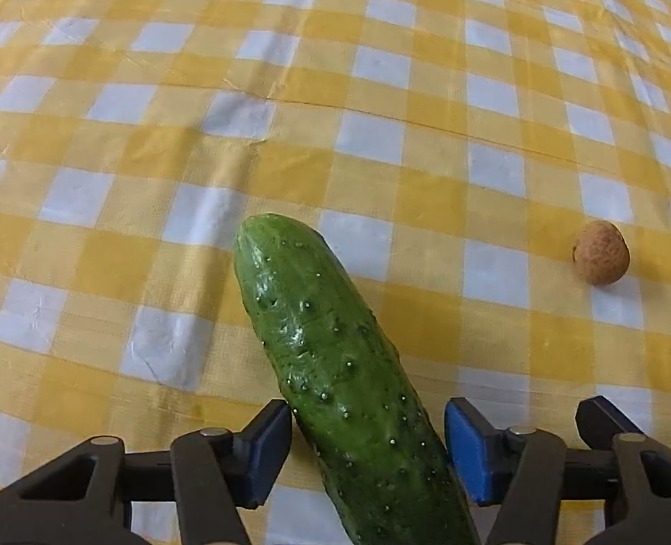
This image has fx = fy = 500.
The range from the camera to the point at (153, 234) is 0.198 m.
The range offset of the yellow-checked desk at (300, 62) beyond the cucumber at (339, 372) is 0.114 m.
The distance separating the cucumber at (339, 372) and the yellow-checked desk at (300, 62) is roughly 0.181 m.
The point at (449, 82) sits 0.259 m from the camera.
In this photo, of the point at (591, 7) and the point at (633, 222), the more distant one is the point at (591, 7).
